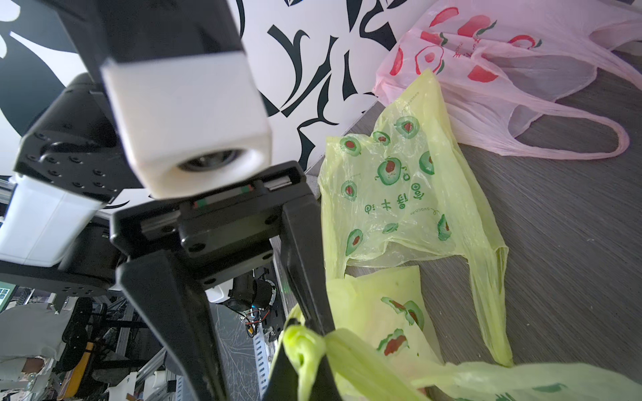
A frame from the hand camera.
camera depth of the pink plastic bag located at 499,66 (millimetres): 396
